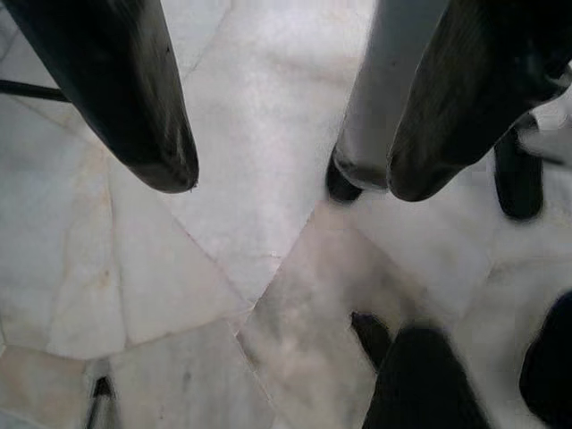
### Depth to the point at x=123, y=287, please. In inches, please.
25.0

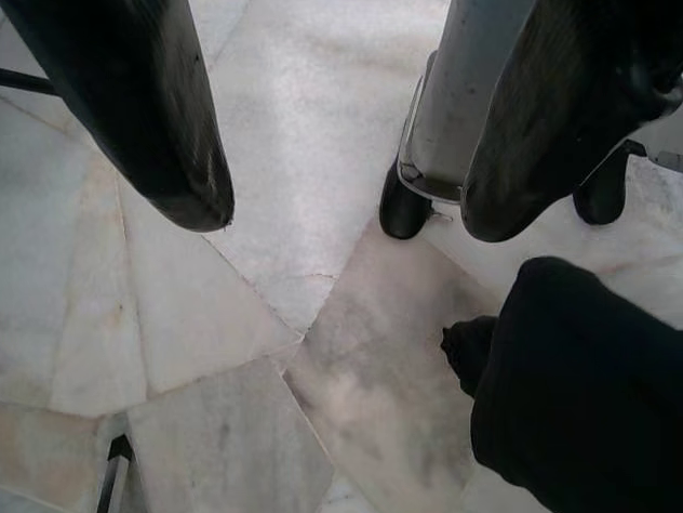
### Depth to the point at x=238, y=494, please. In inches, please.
24.2

